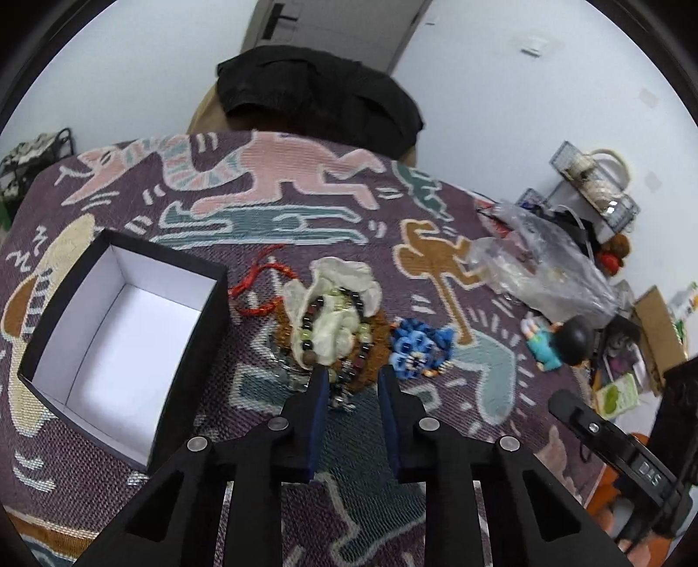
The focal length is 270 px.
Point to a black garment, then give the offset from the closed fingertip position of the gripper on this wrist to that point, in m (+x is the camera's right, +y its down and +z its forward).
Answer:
(318, 96), offset (-0.068, -0.465, 0.303)

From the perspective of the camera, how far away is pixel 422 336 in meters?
0.198

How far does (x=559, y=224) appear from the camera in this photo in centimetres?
35.7

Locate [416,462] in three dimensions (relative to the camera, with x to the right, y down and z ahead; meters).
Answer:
(0.018, 0.045, 0.065)

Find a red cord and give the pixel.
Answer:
(261, 288)

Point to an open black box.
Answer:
(118, 332)

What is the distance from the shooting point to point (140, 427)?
0.378ft

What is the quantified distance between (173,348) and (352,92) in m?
0.569

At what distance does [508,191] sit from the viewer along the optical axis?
780mm

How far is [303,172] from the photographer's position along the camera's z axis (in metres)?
0.325

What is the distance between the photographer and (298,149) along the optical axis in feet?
1.029

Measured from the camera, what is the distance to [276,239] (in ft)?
0.798

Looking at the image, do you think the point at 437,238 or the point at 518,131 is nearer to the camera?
the point at 437,238

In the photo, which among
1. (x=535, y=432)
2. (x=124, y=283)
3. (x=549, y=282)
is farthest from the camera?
(x=549, y=282)

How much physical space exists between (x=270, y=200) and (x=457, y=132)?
1043 mm

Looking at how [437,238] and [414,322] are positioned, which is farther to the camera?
[437,238]

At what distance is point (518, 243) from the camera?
0.346 m

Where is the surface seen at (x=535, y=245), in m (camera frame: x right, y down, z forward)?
(0.291, -0.092, 0.347)

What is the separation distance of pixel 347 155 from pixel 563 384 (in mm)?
455

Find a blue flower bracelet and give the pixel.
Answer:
(419,349)

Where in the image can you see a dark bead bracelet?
[335, 314]

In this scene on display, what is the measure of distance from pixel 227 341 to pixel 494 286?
323 millimetres
